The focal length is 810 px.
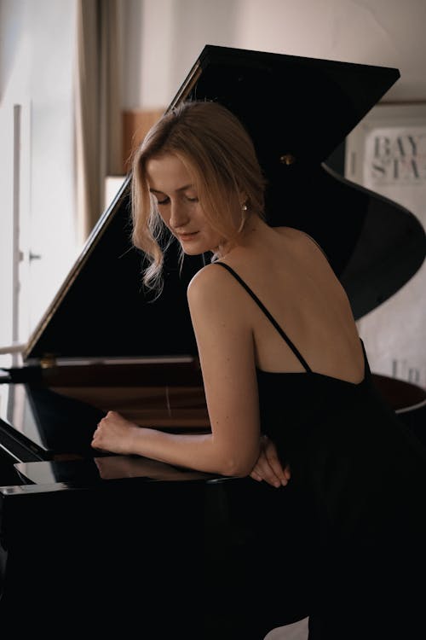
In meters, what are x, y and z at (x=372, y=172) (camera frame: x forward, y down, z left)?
(5.88, -1.07, -1.16)

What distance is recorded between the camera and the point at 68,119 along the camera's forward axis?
6.00 metres

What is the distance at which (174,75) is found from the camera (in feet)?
20.4

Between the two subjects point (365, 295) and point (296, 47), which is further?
point (296, 47)

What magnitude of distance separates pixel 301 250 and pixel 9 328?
4.28m

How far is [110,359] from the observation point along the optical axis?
2947 mm

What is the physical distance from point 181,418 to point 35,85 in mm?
4358

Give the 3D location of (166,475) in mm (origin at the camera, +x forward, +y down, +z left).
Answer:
(1529, 295, 88)

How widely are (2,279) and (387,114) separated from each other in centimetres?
295

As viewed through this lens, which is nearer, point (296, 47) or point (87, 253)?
point (87, 253)

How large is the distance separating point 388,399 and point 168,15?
4.23m

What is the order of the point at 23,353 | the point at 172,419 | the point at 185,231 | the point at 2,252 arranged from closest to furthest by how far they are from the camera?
1. the point at 185,231
2. the point at 172,419
3. the point at 23,353
4. the point at 2,252

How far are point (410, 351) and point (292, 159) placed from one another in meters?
3.83

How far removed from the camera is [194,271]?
253 cm

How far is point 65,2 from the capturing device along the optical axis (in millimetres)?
6008

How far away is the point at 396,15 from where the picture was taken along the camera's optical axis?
580 cm

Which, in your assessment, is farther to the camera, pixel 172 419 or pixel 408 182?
pixel 408 182

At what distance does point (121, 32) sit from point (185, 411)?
4.68m

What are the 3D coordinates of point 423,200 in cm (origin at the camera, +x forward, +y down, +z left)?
(581, -86, -152)

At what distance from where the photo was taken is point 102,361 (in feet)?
10.2

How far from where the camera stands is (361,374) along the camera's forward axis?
4.75ft

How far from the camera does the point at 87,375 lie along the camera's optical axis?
2961 mm

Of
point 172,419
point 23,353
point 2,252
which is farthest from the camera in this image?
point 2,252
